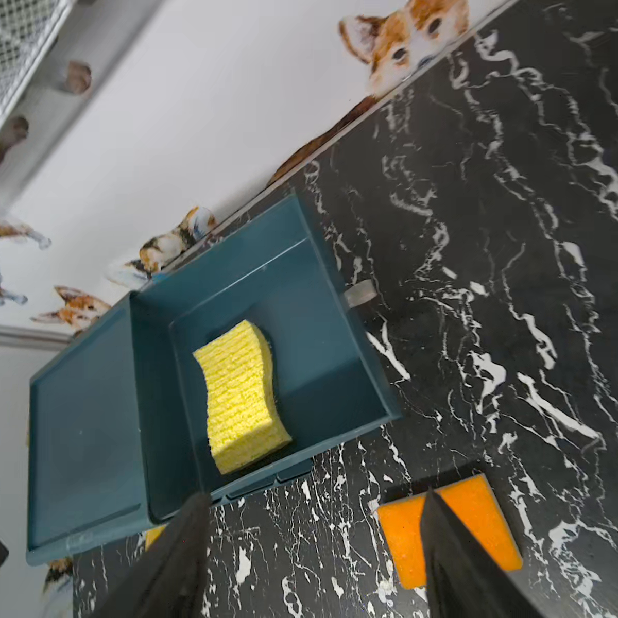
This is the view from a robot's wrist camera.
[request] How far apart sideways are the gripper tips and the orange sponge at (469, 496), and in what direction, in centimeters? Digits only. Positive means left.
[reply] -14.2
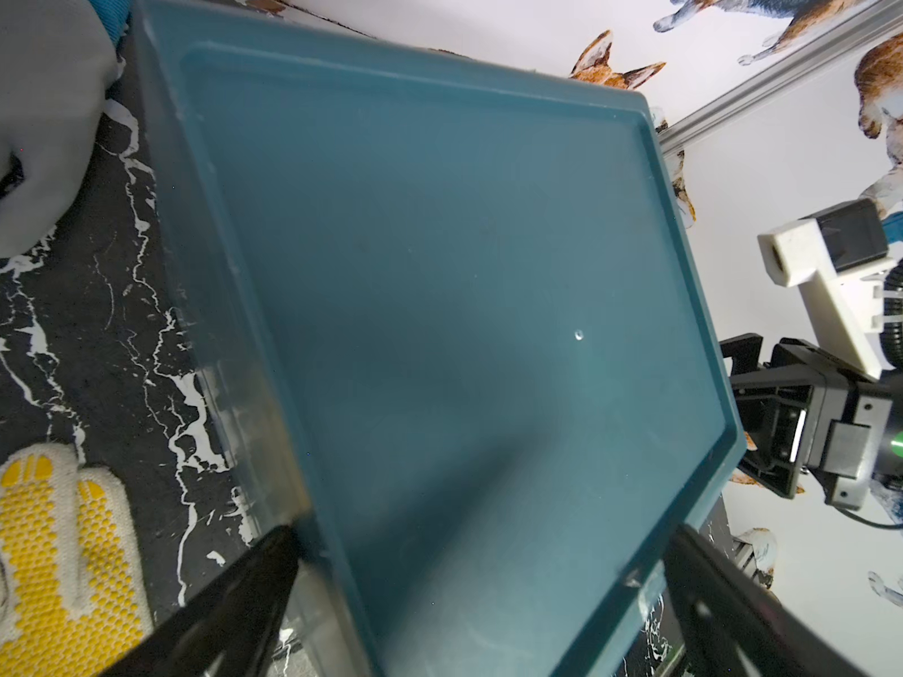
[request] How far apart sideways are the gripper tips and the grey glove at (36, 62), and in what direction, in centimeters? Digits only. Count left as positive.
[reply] +24.3
